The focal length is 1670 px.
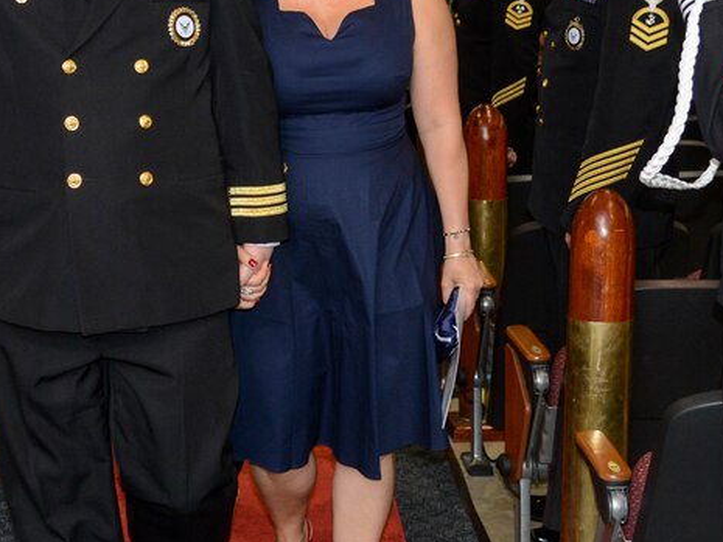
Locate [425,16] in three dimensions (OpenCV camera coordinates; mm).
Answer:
(117, -469, 3068)

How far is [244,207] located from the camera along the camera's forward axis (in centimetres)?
281

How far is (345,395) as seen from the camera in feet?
10.3

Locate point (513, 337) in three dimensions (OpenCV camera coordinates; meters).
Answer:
(0.31, 0.13, 3.40)

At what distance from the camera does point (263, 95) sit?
2801 mm

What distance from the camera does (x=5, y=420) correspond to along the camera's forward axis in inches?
110

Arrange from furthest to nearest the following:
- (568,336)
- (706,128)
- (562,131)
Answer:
(562,131) > (568,336) > (706,128)

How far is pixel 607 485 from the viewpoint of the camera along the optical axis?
2634 mm

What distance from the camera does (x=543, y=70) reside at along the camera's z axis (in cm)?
396

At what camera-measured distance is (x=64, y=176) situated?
8.68 ft

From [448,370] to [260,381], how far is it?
52 centimetres

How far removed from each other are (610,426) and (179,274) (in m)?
0.90

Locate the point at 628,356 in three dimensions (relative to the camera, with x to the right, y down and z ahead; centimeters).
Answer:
(49, 16, 311)

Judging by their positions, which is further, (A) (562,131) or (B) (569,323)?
(A) (562,131)

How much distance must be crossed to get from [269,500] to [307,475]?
104mm

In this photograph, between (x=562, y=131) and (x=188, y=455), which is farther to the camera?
(x=562, y=131)

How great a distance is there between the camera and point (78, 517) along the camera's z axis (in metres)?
2.85

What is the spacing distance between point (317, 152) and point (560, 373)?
0.83 metres

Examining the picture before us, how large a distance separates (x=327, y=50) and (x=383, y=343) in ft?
1.81

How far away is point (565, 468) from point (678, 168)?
1.56 metres

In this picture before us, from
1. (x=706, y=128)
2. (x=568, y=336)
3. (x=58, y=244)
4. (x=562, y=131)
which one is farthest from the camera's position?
(x=562, y=131)

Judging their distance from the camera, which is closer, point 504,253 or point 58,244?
point 58,244

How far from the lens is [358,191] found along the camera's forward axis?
305 cm
